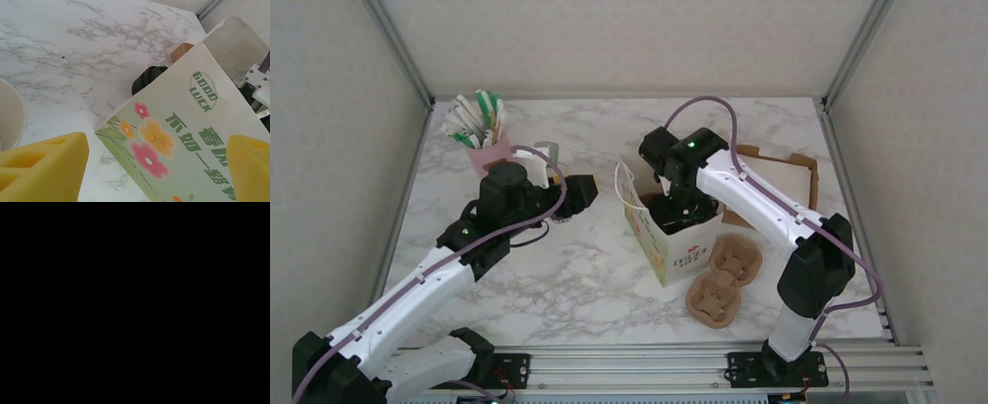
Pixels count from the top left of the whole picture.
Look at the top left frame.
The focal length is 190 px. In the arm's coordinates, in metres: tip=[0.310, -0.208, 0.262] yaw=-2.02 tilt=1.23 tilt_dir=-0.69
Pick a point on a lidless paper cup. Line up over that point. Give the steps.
Lidless paper cup: at (9, 119)
Going straight down, the gripper lands at: (56, 193)
Gap right in the image ≈ -0.077 m
Gap up in the image ≈ 0.045 m
Image right, in the arm's axes = (cos(yaw), sin(yaw)) = (cos(-2.02), sin(-2.02)) = (-0.434, -0.901)
Image up, in the arm's axes = (-sin(yaw), cos(yaw)) = (0.901, -0.434)
Move = gap right × image right + gap up × image up = -0.077 × (-0.434, -0.901) + 0.045 × (0.901, -0.434) = (0.074, 0.050) m
New position = tip + move = (0.310, -0.208) + (0.074, 0.050) = (0.384, -0.158) m
Distance to move = √(0.074² + 0.050²) = 0.089 m
Lined up already (within 0.02 m)? 0.089 ≥ 0.02, so no
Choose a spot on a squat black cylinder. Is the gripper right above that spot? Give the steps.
Squat black cylinder: at (147, 78)
Going straight down, the gripper lands at: (56, 193)
Gap right in the image ≈ 0.099 m
Gap up in the image ≈ 0.207 m
Image right, in the arm's axes = (cos(yaw), sin(yaw)) = (cos(-2.02), sin(-2.02)) = (-0.434, -0.901)
Image up, in the arm's axes = (-sin(yaw), cos(yaw)) = (0.901, -0.434)
Move = gap right × image right + gap up × image up = 0.099 × (-0.434, -0.901) + 0.207 × (0.901, -0.434) = (0.144, -0.179) m
New position = tip + move = (0.310, -0.208) + (0.144, -0.179) = (0.454, -0.387) m
Distance to move = √(0.144² + (-0.179)²) = 0.230 m
Lined up (within 0.02 m)? 0.230 ≥ 0.02, so no
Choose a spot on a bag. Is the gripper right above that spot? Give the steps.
Bag: at (196, 153)
Going straight down, the gripper lands at: (56, 193)
Gap right in the image ≈ 0.092 m
Gap up in the image ≈ 0.028 m
Image right, in the arm's axes = (cos(yaw), sin(yaw)) = (cos(-2.02), sin(-2.02)) = (-0.434, -0.901)
Image up, in the arm's axes = (-sin(yaw), cos(yaw)) = (0.901, -0.434)
Move = gap right × image right + gap up × image up = 0.092 × (-0.434, -0.901) + 0.028 × (0.901, -0.434) = (-0.015, -0.095) m
New position = tip + move = (0.310, -0.208) + (-0.015, -0.095) = (0.295, -0.303) m
Distance to move = √((-0.015)² + (-0.095)²) = 0.096 m
Lined up (within 0.02 m)? 0.096 ≥ 0.02, so no
